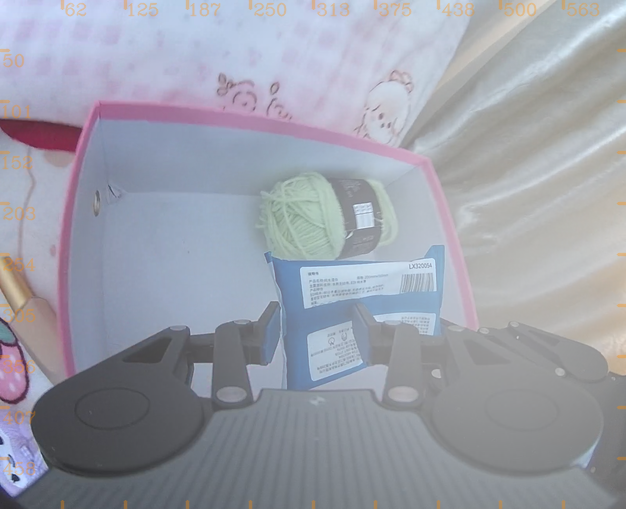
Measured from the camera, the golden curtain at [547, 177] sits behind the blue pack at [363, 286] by 19.8cm.
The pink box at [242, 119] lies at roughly 16.9cm from the camera.
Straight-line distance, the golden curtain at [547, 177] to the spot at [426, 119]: 24.2cm.
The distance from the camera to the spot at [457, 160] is 51.8cm.
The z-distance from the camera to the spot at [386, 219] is 25.4cm.
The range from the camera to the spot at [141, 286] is 19.5cm.
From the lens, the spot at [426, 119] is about 47.7cm away.
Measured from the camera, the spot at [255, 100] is 23.3cm away.
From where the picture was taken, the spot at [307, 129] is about 19.3cm away.
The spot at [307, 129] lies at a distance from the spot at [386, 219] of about 10.8cm.
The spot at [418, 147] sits 50.1cm from the camera.
